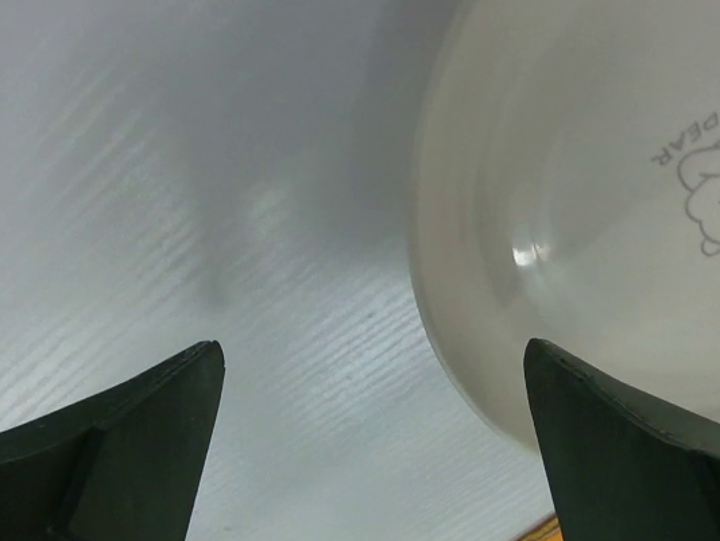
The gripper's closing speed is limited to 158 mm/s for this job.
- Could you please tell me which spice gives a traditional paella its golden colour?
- Saffron
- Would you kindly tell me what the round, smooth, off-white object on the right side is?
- It looks like a plate or shallow dish.
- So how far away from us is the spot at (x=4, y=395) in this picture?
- The spot at (x=4, y=395) sits about 173 millimetres away.
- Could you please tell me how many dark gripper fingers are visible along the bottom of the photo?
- There are two dark gripper fingers visible.
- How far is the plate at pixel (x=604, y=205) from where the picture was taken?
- 152 millimetres.
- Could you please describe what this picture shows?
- A close-up view past a pair of dark gripper jaws shows part of a pale, glossy dish with a grey line drawing and lettering, resting on a light grey, faintly streaked surface.
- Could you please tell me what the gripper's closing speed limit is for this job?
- 158 mm/s
